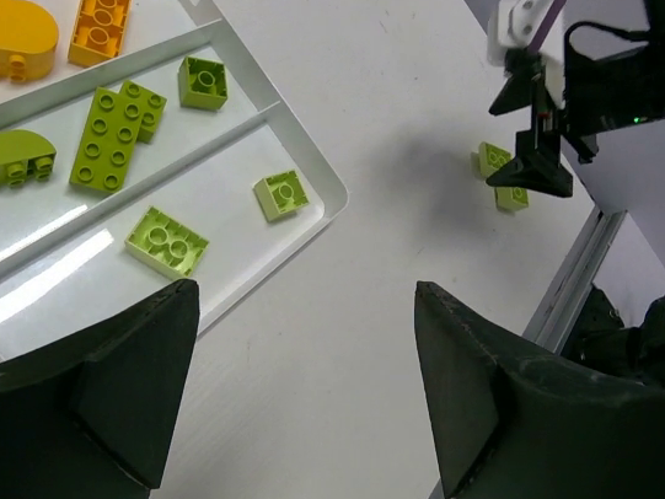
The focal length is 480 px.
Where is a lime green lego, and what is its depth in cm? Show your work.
Location: (12, 157)
Edge pixels: (2, 131), (12, 187)
Apparent size = sqrt((12 - 2)^2 + (187 - 131)^2) = 57 px
Real size: about 3.4 cm
Distance from the camera = focal length * real size / apparent size = 480 * 3.4 / 57 = 28.6 cm
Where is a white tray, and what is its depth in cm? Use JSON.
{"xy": [37, 266], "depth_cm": 29.8}
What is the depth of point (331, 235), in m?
0.43
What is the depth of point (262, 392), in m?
0.36
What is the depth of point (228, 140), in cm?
39.5
